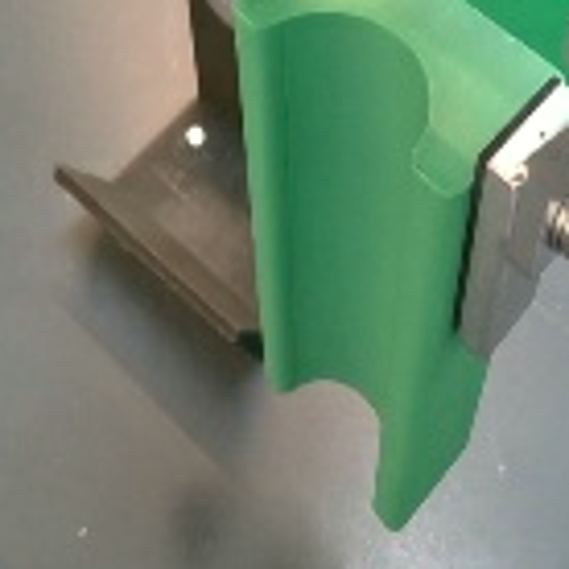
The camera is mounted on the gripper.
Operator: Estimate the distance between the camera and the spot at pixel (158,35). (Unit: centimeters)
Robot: Close to 43.5 cm.
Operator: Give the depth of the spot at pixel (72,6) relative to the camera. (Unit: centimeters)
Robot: About 44.9 cm.
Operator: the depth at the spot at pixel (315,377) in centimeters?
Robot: Somewhere near 19.8 cm.
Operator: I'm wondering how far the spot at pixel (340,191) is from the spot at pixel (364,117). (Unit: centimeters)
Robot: 1.8 cm
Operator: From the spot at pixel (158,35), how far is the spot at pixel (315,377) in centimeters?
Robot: approx 29.2 cm
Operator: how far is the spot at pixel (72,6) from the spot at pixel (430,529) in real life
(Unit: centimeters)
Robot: Estimated: 34.6 cm.
